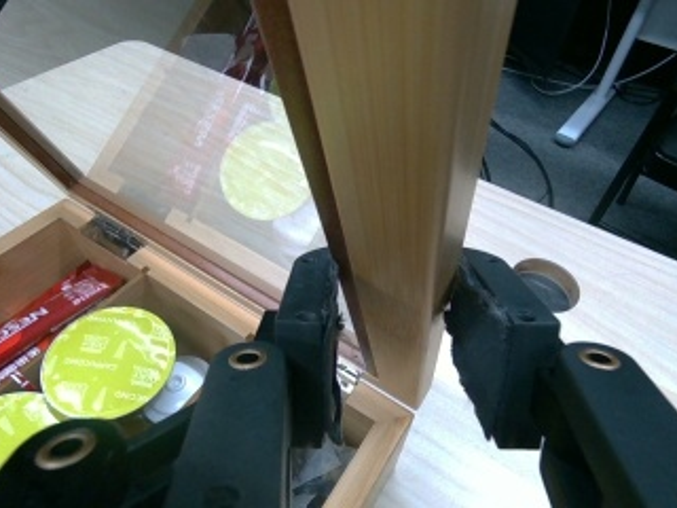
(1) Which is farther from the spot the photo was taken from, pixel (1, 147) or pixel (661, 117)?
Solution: Pixel (661, 117), it's more distant.
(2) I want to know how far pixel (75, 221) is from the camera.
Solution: Depth: 10.2 inches.
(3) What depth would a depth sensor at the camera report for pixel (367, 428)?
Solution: 7.5 inches, roughly.
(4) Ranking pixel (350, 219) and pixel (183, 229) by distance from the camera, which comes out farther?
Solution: It would be pixel (183, 229).
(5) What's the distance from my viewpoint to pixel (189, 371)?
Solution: That's 9.2 inches.
